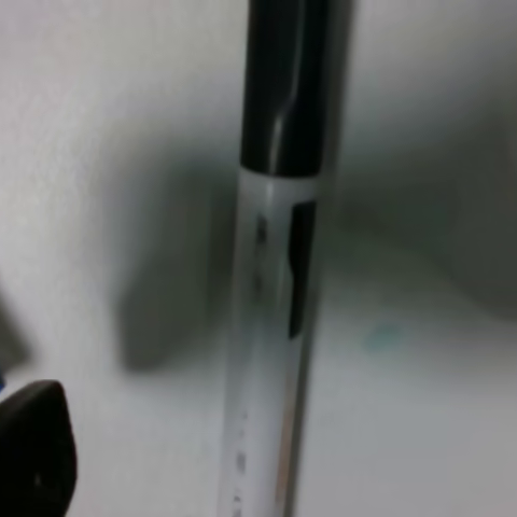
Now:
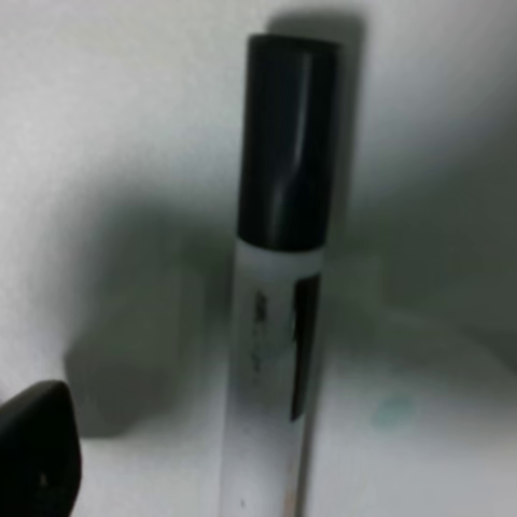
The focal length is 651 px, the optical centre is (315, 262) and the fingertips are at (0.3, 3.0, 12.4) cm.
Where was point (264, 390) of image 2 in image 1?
[265, 309]
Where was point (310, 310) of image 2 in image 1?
[307, 235]
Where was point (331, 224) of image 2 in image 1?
[325, 155]
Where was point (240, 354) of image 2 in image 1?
[243, 277]
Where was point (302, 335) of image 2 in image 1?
[299, 258]
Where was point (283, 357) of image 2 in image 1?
[282, 276]
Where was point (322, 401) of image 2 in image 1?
[319, 329]
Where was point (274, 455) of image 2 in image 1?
[274, 370]
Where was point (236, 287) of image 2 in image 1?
[239, 212]
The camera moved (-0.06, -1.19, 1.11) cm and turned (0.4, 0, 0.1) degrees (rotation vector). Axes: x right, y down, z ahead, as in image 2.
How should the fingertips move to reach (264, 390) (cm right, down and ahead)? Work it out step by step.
Match in image 1: (265, 309)
Lens distortion: small
With the camera's turn undone = (265, 309) rotated by (-0.4, 0, -0.1) degrees = (265, 314)
Parallax in y = 314 - 390 = -76 px
Pixels from centre = 314 - 262 = 52 px
Depth = (focal length * move down - pixels from centre * move ahead) / parallax = (651 * (-1.19) - 52 * 1.11) / (-76) = (-774.69 - 57.72) / (-76) = -832.41 / (-76) = 11.0 cm
Right of the camera = (x - centre x) * depth / focal length = (264 - 315) * 11.0 / 651 = -0.9 cm
Down from the camera = (y - centre y) * depth / focal length = (390 - 262) * 11.0 / 651 = 2.2 cm
Offset = (right, down, depth) - fingertips = (-0.9, 2.2, 11.0) - (0.3, 3.0, 12.4) = (-1.2, -0.8, -1.4) cm
Between the fingers? maybe
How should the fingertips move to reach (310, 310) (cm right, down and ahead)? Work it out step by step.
Match in image 1: (307, 235)
Lens distortion: small
With the camera's turn undone = (307, 235) rotated by (-0.4, 0, -0.1) degrees = (307, 240)
Parallax in y = 240 - 310 = -70 px
Pixels from centre = 240 - 262 = -22 px
Depth = (focal length * move down - pixels from centre * move ahead) / parallax = (651 * (-1.19) - (-22) * 1.11) / (-70) = (-774.69 - (-24.42)) / (-70) = -750.27 / (-70) = 10.7 cm
Right of the camera = (x - centre x) * depth / focal length = (310 - 315) * 10.7 / 651 = -0.1 cm
Down from the camera = (y - centre y) * depth / focal length = (310 - 262) * 10.7 / 651 = 0.8 cm
Offset = (right, down, depth) - fingertips = (-0.1, 0.8, 10.7) - (0.3, 3.0, 12.4) = (-0.4, -2.2, -1.7) cm
Between the fingers? no
